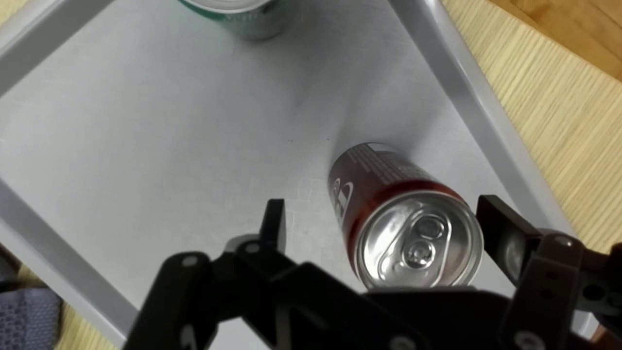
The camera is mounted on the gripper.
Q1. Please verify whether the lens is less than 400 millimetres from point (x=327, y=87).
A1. Yes

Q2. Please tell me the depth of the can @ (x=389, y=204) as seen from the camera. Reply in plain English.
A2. Depth: 142 millimetres.

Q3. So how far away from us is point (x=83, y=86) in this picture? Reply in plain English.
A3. Looks like 219 millimetres.

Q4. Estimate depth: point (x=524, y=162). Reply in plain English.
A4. About 231 millimetres from the camera.

